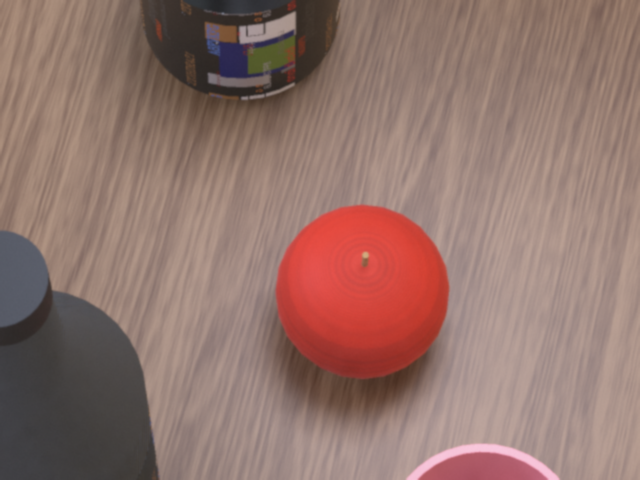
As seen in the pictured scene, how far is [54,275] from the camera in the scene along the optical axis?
1.115m

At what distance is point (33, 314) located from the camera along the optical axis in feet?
2.601

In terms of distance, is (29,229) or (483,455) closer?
(483,455)

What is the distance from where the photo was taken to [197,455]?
42.86 inches

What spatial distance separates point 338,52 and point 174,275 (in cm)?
12.0

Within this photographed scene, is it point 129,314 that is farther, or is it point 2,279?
point 129,314

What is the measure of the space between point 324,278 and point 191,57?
0.118m

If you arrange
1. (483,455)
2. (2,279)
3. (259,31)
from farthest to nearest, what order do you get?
(259,31) → (483,455) → (2,279)

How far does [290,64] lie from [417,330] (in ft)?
0.432

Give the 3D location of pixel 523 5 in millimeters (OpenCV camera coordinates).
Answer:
(86, -99, 1160)

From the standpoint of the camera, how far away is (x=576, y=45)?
45.44 inches

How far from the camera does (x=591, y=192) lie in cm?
113.1

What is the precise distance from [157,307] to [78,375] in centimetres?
25.0

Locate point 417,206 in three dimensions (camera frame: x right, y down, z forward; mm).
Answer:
(40, -14, 1127)

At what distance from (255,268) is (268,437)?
0.072 metres

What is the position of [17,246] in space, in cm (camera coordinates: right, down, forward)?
(-8.8, 0.2, 79.8)

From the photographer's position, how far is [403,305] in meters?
1.051

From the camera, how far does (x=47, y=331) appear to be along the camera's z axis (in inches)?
32.19

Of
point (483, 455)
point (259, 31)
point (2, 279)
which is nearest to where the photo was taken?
point (2, 279)

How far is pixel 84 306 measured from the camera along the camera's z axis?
2.956 feet

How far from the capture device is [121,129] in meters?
1.138

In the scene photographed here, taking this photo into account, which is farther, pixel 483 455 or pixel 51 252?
pixel 51 252

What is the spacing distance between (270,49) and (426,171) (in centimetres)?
8.8
